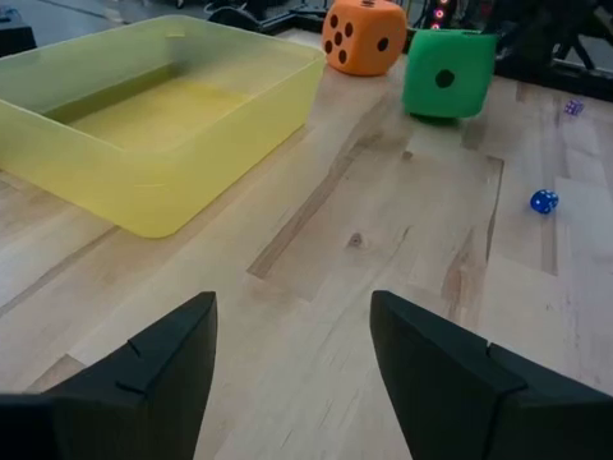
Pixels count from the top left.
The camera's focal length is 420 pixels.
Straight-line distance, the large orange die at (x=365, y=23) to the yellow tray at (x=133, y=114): 30 cm.
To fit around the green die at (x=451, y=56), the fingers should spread 8 cm.
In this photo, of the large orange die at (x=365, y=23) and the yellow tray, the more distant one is the large orange die.
